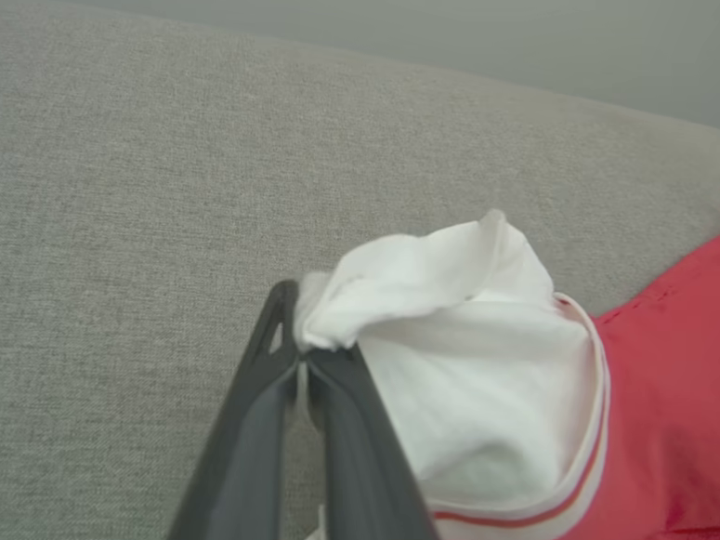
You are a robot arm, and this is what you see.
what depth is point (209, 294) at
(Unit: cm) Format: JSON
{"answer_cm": 17.7}
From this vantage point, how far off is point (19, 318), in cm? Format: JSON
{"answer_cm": 14.6}
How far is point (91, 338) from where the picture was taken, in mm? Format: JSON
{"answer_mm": 151}
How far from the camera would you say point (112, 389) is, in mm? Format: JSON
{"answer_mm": 144}
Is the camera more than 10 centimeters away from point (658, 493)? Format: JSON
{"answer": true}
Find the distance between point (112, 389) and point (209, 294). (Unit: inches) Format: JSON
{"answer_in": 2.0}
